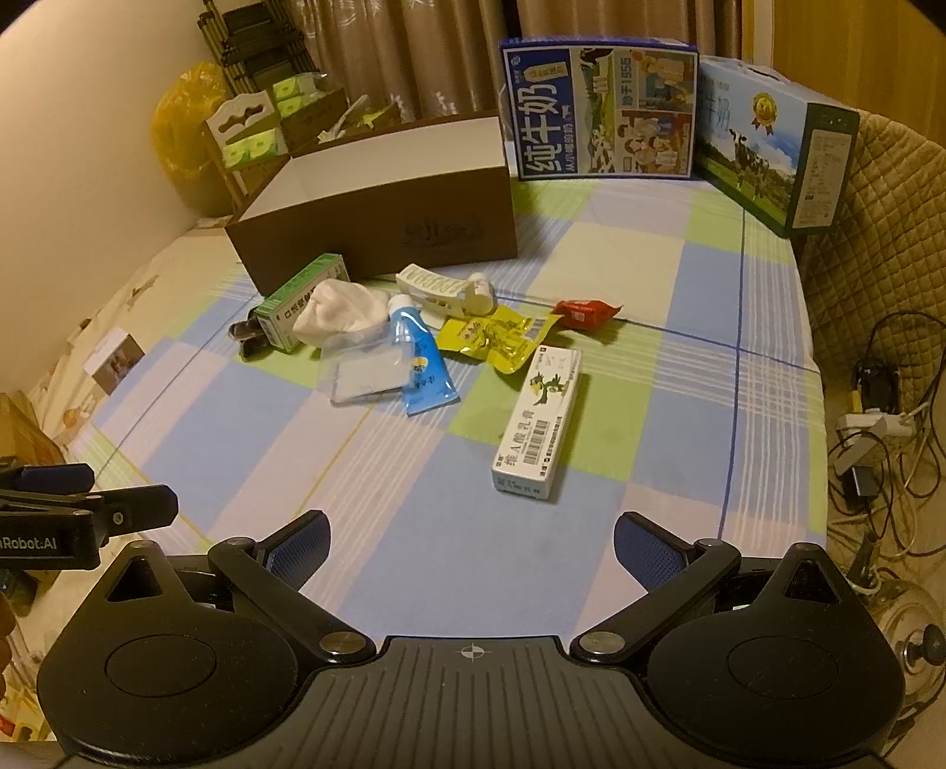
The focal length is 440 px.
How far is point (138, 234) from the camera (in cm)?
133.6
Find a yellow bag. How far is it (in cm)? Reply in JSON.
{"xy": [198, 91], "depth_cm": 111.4}
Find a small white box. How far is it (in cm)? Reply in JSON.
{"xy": [527, 458], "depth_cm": 29.7}
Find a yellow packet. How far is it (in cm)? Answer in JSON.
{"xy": [504, 338], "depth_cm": 38.8}
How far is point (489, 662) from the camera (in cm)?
5.4
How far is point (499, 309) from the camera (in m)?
0.428
